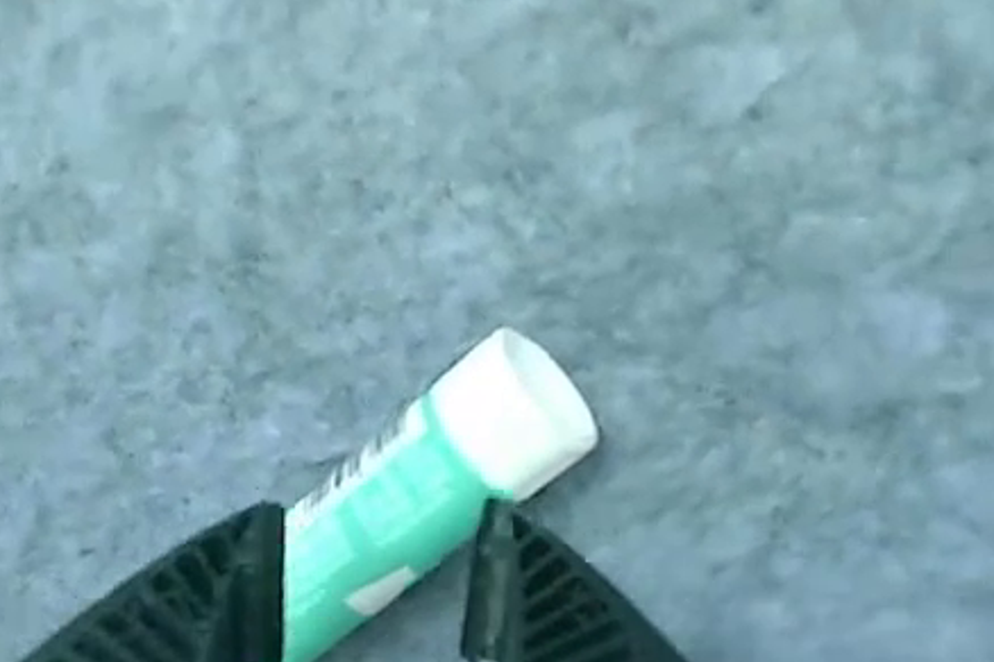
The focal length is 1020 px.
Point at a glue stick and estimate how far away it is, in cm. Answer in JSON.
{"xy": [434, 481], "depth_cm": 14.1}
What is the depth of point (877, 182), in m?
0.129
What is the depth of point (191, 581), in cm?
11.4
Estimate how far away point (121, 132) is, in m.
0.170
